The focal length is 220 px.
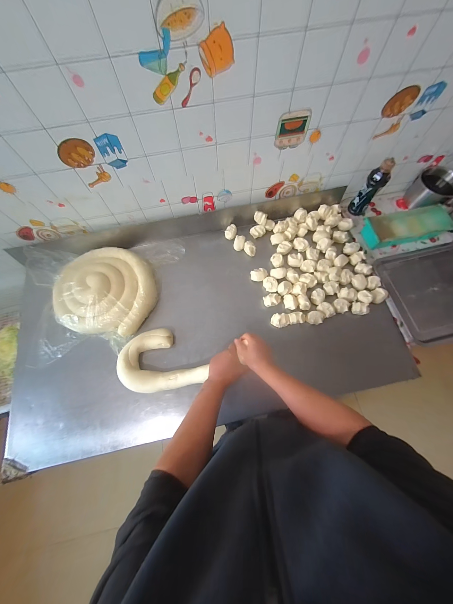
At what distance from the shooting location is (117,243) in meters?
0.885

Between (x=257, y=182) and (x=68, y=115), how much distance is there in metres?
0.539

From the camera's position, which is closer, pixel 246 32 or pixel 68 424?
pixel 246 32

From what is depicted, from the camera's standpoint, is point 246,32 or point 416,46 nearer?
point 246,32

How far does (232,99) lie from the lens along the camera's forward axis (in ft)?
1.731

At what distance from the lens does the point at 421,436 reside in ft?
4.782

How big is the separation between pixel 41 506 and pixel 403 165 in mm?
2509

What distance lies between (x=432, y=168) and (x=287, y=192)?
574mm

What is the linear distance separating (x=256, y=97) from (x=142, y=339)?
0.727 metres

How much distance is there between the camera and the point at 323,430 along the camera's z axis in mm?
398

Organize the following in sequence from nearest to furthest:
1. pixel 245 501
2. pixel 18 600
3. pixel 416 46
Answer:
pixel 245 501 → pixel 416 46 → pixel 18 600

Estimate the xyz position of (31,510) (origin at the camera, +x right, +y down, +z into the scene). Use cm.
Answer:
(-113.2, 120.8, 127.4)

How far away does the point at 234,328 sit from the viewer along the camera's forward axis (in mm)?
771

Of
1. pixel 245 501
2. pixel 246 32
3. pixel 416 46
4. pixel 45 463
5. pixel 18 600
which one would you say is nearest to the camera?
pixel 245 501

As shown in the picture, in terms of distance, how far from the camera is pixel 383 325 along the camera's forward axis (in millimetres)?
775

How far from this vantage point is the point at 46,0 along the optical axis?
34.7 cm

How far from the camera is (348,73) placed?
0.528 meters

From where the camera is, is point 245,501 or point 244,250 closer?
point 245,501

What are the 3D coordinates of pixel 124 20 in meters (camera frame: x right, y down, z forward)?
(-0.179, -0.493, 0.384)

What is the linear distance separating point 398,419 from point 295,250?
1452mm

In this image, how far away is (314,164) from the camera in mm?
749

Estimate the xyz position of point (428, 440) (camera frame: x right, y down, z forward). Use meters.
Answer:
(1.313, 0.899, 1.439)

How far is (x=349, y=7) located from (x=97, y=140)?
0.594m
